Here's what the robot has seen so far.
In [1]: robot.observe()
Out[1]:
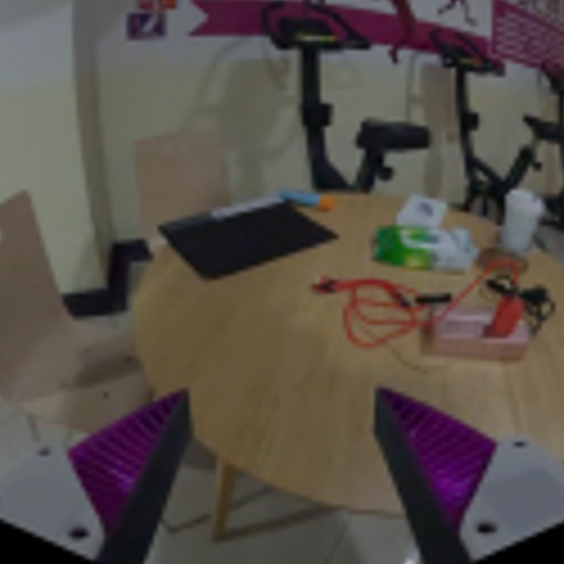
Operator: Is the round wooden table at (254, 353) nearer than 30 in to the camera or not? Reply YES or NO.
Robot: YES
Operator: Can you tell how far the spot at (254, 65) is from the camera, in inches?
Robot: 76 in
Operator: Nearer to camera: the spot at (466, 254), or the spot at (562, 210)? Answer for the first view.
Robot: the spot at (466, 254)
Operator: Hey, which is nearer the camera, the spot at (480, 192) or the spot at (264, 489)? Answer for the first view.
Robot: the spot at (264, 489)
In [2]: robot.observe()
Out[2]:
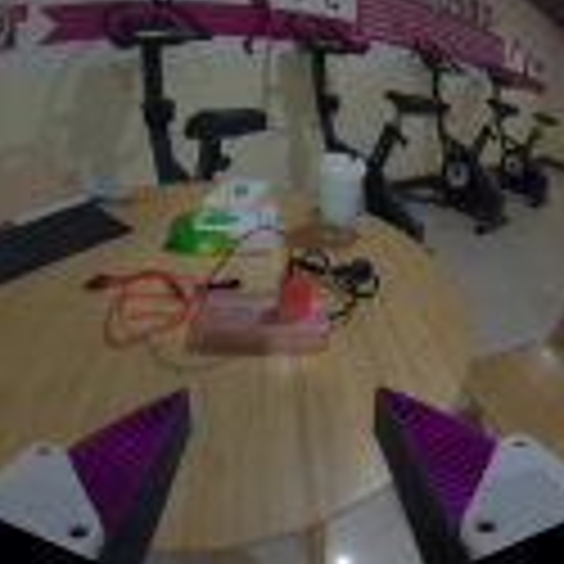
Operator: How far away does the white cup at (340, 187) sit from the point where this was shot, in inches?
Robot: 27 in
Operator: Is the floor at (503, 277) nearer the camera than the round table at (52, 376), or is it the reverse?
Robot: the round table
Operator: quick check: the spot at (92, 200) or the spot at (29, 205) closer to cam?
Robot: the spot at (92, 200)
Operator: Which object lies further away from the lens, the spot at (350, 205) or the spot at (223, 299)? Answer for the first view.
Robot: the spot at (350, 205)
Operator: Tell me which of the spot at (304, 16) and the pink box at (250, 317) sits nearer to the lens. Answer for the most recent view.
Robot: the pink box at (250, 317)
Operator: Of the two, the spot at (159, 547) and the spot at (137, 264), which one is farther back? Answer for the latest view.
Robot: the spot at (137, 264)
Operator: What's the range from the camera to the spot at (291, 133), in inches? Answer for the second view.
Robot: 103 in
